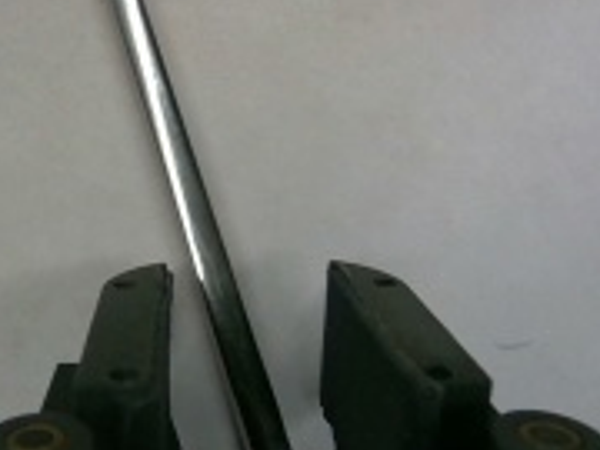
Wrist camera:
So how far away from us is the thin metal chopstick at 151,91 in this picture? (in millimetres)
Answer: 113 millimetres
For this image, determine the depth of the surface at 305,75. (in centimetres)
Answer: 12.0 centimetres
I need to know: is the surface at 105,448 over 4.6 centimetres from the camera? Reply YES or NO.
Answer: YES
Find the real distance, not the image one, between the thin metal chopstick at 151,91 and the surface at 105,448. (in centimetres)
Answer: 6.4 centimetres
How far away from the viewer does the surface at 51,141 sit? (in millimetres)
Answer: 109 millimetres
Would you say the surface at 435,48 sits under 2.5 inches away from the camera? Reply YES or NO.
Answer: NO
